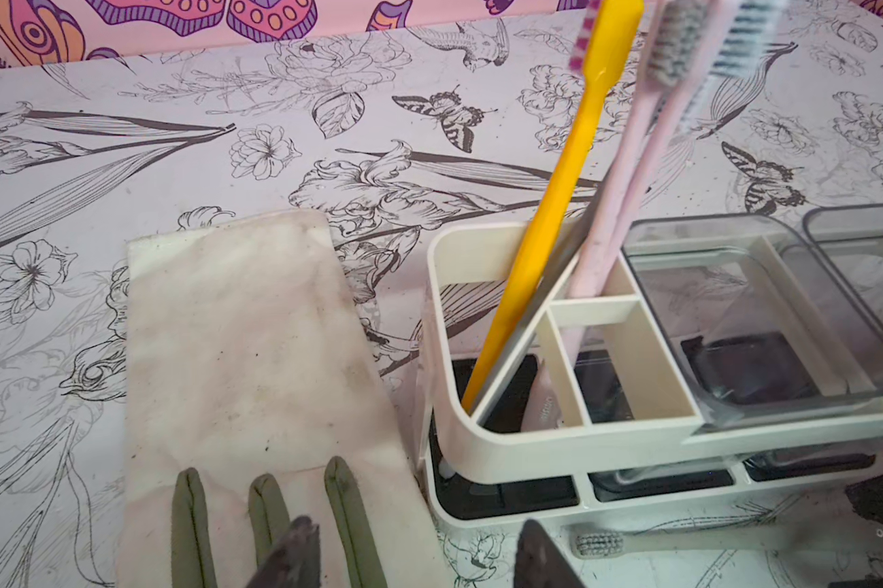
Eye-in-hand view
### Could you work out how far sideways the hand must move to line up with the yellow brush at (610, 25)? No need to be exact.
Right 5 cm.

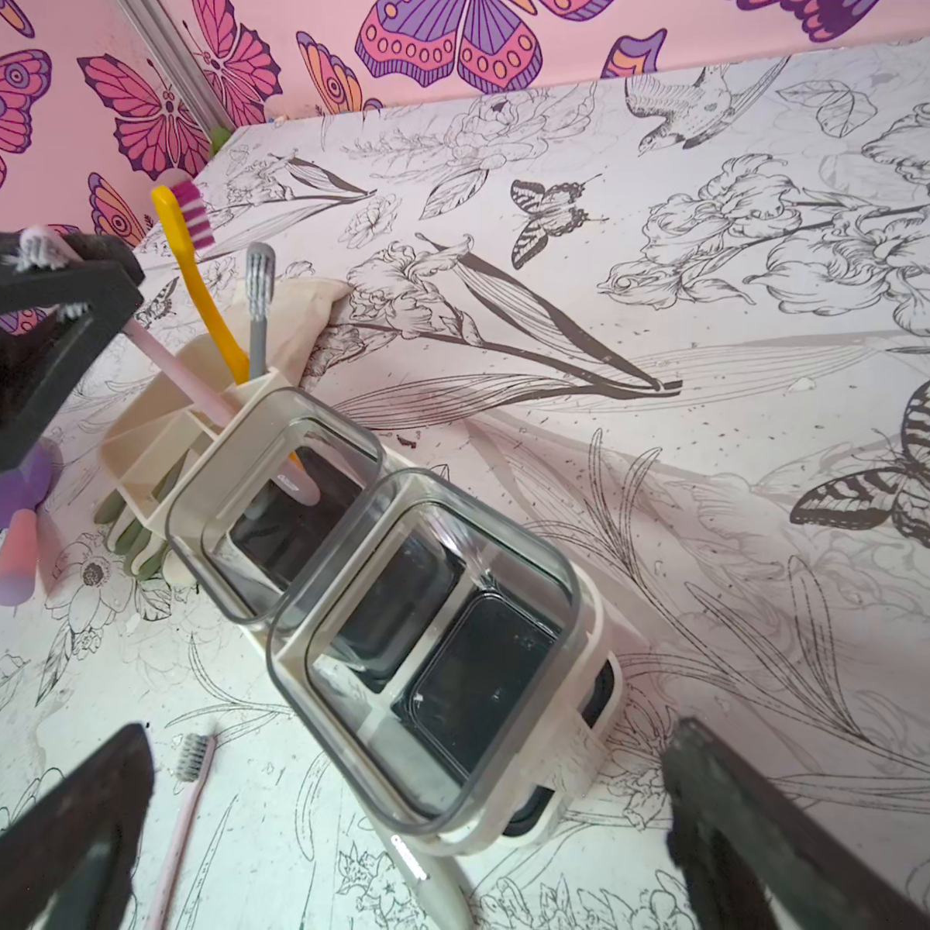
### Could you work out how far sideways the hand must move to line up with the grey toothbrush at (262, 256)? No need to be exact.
Left 5 cm.

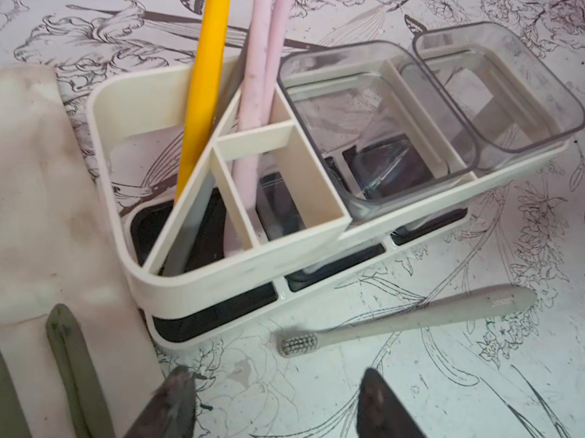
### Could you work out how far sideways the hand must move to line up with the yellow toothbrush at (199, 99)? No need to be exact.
Left 3 cm.

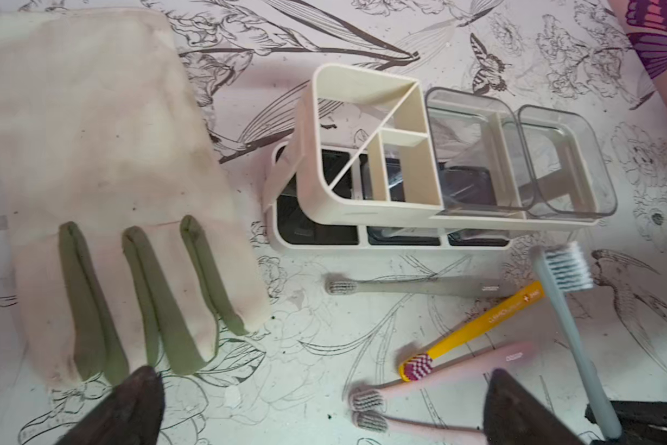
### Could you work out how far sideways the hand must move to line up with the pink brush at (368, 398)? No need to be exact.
Right 3 cm.

